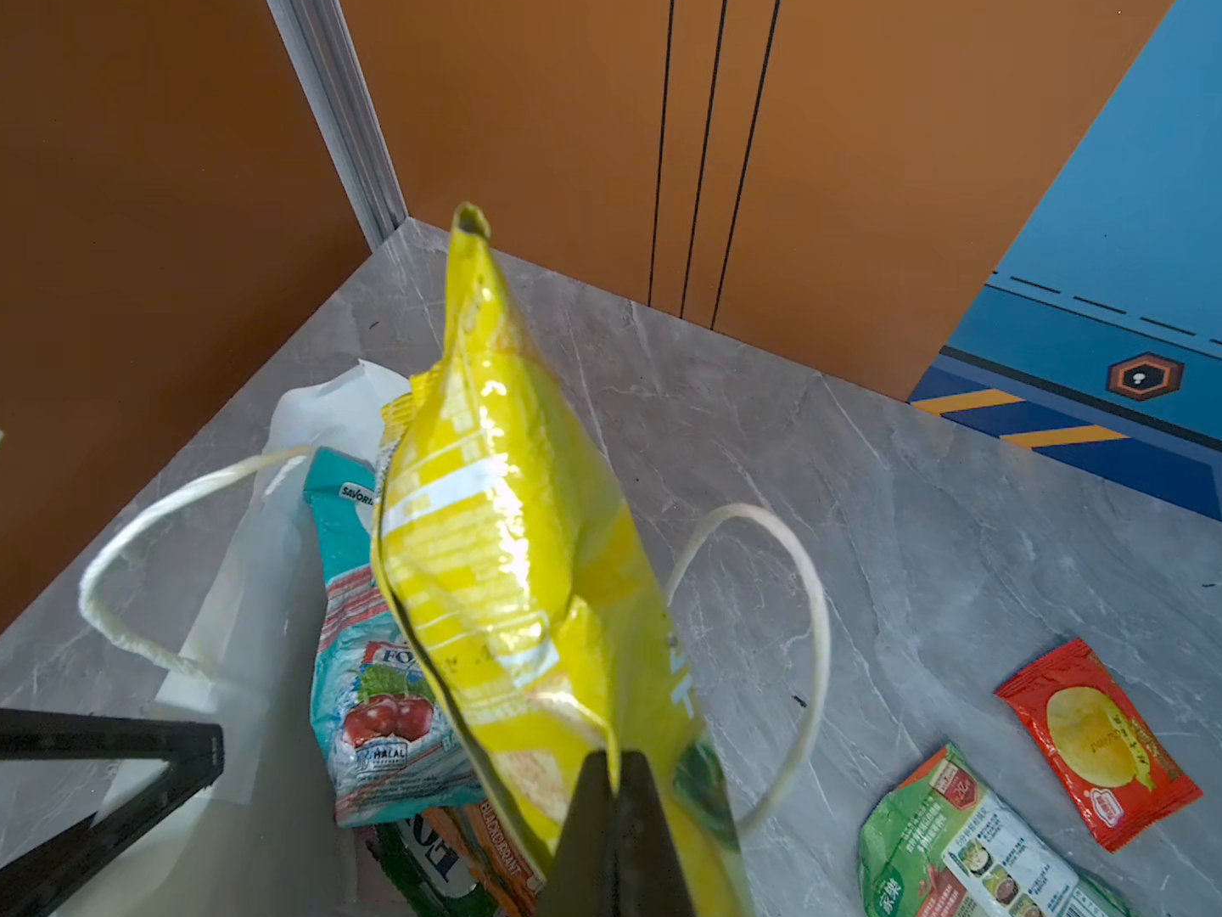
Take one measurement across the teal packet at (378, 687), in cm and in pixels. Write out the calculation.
Physical size ≈ 15.1 cm
Opposite edges: (317, 451), (412, 816)
Size in pixels = √((412 - 317)² + (816 - 451)²) = 377 px
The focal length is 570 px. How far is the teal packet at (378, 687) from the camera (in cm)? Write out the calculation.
Depth = focal length × physical size / size in pixels = 570 × 15.1 / 377 = 22.8 cm
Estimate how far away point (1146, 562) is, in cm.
48.2
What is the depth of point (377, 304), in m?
0.628
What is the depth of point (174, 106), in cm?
46.2
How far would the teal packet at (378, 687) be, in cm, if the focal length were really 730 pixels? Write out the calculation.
Depth = focal length × physical size / size in pixels = 730 × 15.1 / 377 = 29.2 cm
